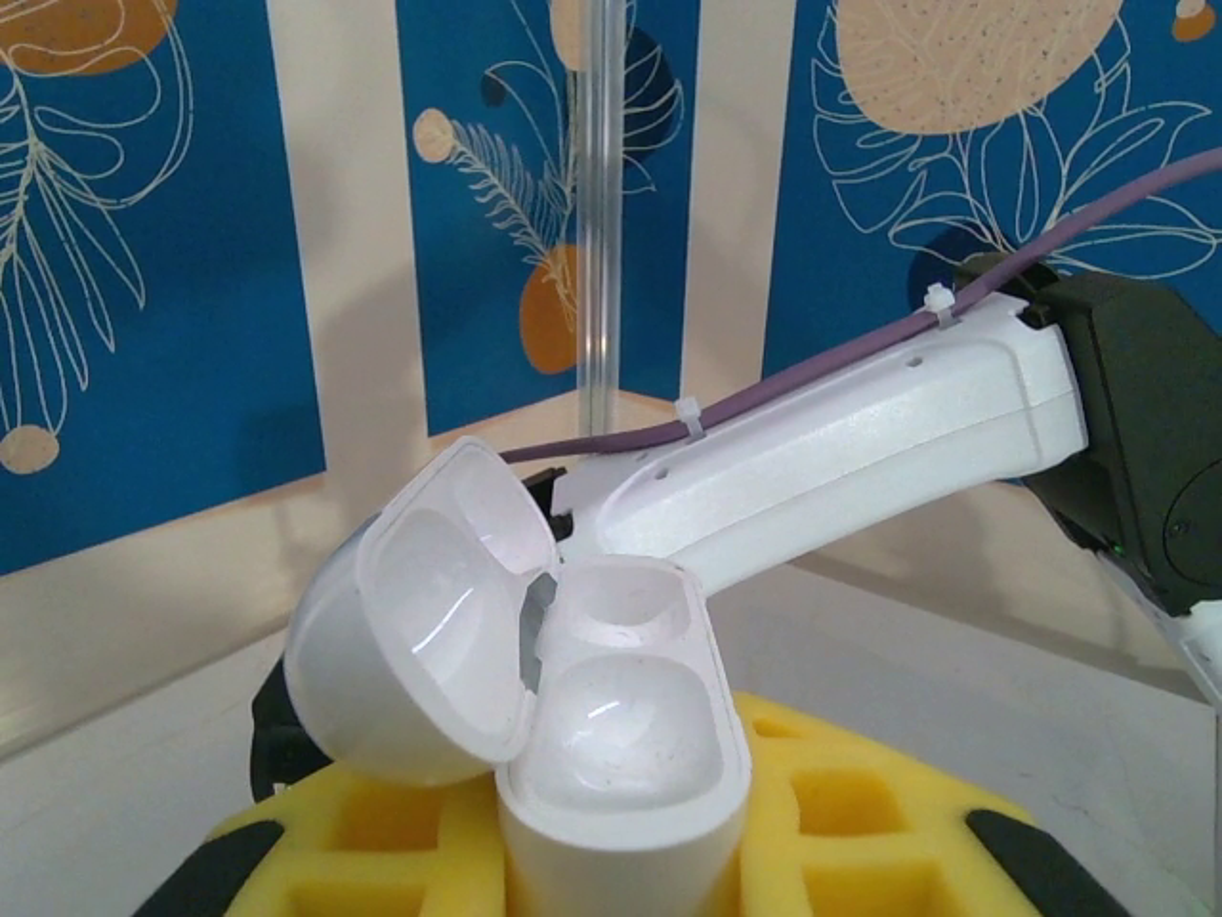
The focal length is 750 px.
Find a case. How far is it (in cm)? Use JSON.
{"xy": [451, 654], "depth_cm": 6.2}
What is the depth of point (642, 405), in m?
0.990
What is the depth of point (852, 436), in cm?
24.9
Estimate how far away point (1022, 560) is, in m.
0.744
